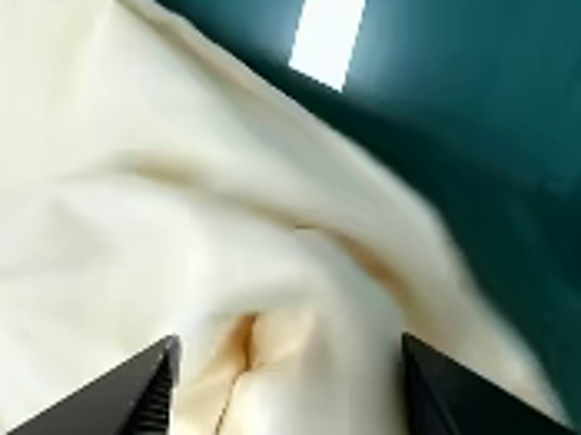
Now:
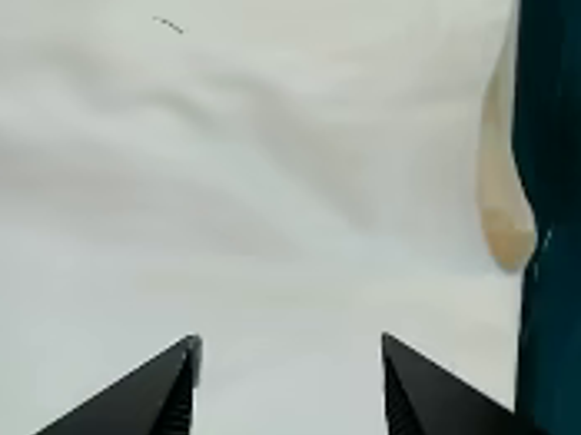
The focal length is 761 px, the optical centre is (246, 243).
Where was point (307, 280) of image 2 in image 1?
out of view
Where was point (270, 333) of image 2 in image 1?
out of view
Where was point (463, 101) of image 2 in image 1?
out of view
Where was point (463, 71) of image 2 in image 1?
out of view
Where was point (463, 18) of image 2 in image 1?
out of view
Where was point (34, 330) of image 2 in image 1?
out of view
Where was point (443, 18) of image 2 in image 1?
out of view
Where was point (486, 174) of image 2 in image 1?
out of view
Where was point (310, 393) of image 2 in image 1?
out of view
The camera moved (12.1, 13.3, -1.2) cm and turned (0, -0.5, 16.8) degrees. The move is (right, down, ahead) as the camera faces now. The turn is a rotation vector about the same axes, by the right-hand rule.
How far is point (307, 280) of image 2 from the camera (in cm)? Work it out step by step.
Match in image 1: out of view, so can't triangulate
Depth: about 26.9 cm
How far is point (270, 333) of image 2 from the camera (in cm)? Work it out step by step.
Match in image 1: out of view, so can't triangulate
Depth: about 28.2 cm
